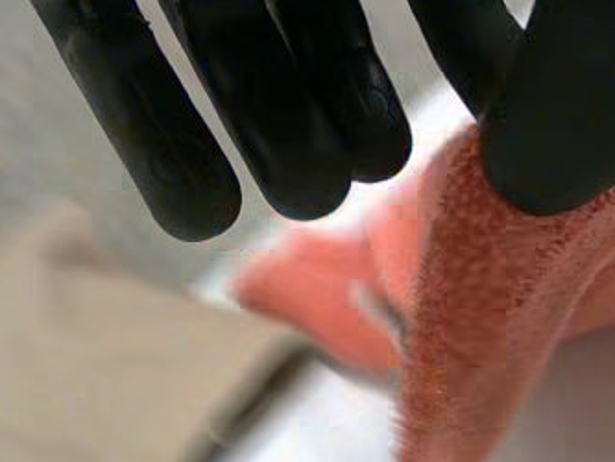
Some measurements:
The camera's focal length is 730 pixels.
Input: What's the distance to point column 324, row 385 from the camera position?
Output: Approx. 0.34 meters
Input: I want to know how far point column 76, row 359 is from the camera.
Output: Approx. 0.35 meters
Input: In three-dimensional space, how far apart are point column 324, row 385 and point column 34, row 230?
Output: Approx. 0.20 meters
